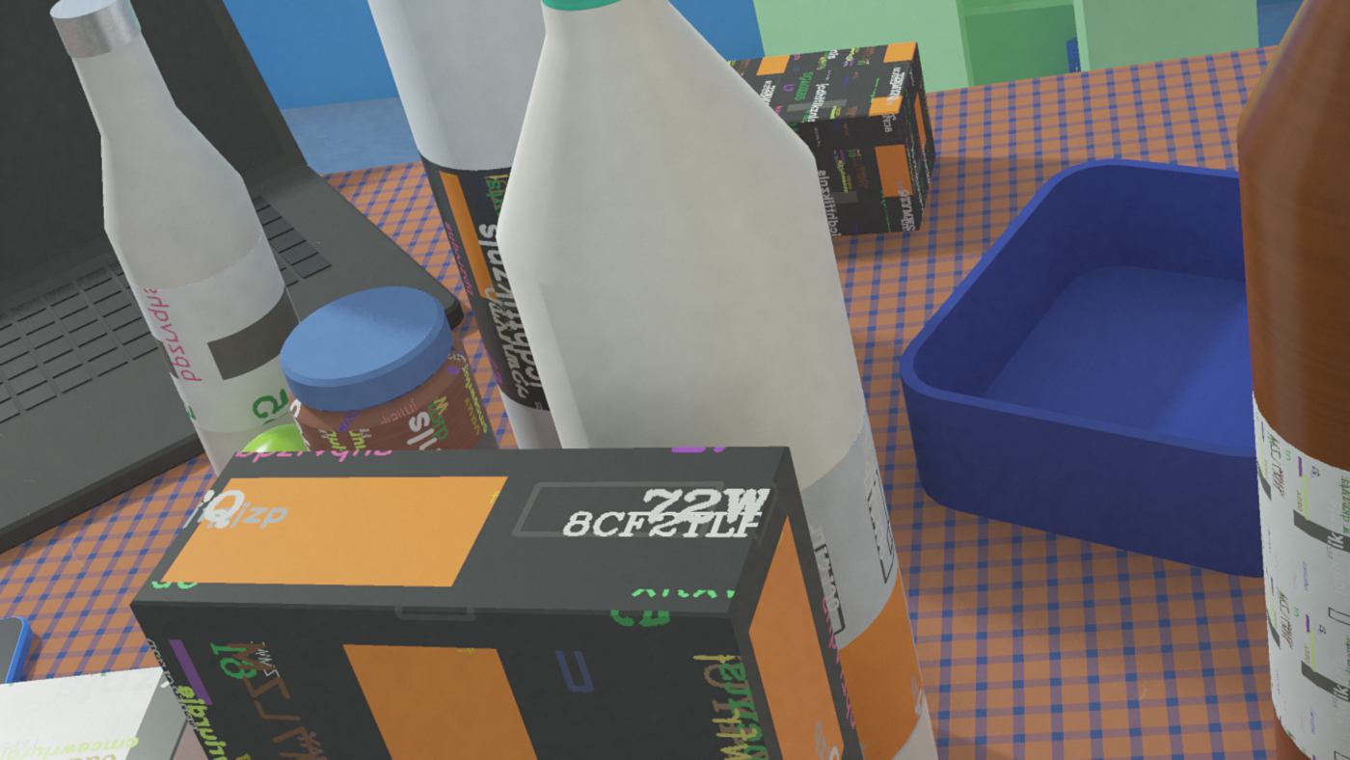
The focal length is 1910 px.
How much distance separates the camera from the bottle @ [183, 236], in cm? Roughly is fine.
Approx. 78 cm.

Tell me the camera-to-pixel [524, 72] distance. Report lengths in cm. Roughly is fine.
Approx. 70 cm.

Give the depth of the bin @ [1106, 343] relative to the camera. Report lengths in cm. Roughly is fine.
Approx. 80 cm.

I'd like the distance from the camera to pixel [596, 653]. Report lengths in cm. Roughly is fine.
Approx. 43 cm.

